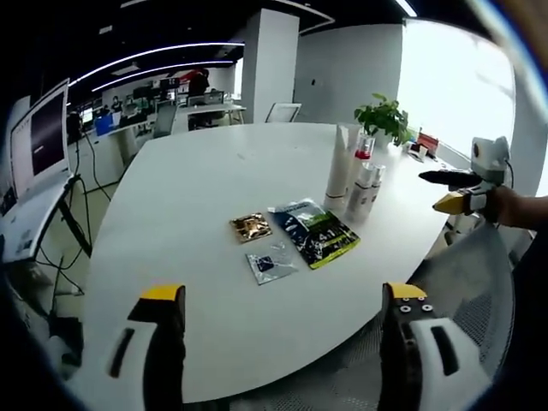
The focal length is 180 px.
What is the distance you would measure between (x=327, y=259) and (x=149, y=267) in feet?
0.967

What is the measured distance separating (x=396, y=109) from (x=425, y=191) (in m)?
0.678

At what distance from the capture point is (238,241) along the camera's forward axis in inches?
11.76

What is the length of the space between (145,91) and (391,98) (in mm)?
5968

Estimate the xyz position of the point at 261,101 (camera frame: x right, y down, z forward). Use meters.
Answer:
(-0.260, -1.676, 2.589)

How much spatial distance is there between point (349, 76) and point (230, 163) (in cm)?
291.8

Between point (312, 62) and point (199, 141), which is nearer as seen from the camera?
point (199, 141)

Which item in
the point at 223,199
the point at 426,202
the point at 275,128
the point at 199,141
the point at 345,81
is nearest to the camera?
the point at 223,199

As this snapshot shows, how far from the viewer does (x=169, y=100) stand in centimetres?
295.2

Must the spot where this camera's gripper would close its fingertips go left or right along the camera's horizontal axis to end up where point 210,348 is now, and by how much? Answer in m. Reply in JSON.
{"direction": "left", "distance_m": 0.077}

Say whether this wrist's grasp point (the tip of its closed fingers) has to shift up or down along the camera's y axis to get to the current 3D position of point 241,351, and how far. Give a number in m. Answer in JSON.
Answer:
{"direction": "down", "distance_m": 0.119}

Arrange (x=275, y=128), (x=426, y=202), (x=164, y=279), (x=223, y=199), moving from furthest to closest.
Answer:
(x=275, y=128) → (x=426, y=202) → (x=223, y=199) → (x=164, y=279)

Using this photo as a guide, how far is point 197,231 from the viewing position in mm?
309

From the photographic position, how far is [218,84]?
5223 millimetres

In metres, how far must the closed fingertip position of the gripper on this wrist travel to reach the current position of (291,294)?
0.127

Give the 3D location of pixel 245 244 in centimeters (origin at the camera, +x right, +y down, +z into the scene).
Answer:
(-5.4, 6.6, 29.6)

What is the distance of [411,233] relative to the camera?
13.16 inches

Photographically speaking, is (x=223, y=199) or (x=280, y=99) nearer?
(x=223, y=199)

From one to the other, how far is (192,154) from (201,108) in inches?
91.47

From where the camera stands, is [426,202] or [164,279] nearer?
[164,279]

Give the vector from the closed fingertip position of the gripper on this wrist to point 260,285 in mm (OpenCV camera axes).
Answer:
(-21, 62, 111)

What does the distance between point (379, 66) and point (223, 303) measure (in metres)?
3.104

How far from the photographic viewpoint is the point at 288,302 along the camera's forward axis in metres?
0.216

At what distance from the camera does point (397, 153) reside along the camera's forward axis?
0.926 meters

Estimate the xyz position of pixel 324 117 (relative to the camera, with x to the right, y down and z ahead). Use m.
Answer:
(0.863, -1.618, 3.011)

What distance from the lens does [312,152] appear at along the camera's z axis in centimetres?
69.7

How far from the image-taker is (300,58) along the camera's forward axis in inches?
114.77
